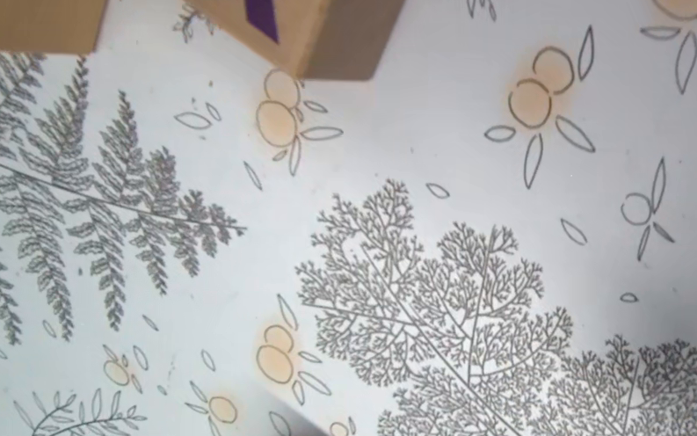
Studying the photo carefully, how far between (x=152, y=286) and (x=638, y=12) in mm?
141

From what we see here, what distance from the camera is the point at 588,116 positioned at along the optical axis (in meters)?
0.12

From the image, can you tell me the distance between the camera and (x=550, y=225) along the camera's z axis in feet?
0.43

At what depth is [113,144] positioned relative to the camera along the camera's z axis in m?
0.18

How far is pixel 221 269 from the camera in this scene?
17.5 centimetres

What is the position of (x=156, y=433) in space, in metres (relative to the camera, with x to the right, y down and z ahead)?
(-0.055, 0.062, 0.200)

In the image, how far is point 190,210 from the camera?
0.17m

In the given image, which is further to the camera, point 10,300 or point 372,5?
point 10,300

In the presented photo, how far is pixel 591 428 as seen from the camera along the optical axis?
0.439 feet

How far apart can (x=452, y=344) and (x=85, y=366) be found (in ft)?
0.38

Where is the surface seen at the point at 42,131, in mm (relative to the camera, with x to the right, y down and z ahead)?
(-72, -18, 191)

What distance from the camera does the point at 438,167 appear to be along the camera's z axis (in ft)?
0.46

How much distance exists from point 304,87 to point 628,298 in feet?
0.29

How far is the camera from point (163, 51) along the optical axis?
6.62 inches

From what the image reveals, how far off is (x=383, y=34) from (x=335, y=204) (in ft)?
0.13

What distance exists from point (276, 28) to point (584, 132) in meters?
0.06

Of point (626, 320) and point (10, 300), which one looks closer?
point (626, 320)

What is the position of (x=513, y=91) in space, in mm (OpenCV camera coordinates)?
(36, -26, 129)

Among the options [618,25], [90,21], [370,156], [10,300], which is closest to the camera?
[618,25]

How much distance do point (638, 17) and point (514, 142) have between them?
3.5cm

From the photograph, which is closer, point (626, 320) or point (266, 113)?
point (626, 320)

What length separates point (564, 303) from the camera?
0.432ft

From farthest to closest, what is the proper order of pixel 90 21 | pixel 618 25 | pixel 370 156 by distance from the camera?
pixel 90 21 > pixel 370 156 > pixel 618 25
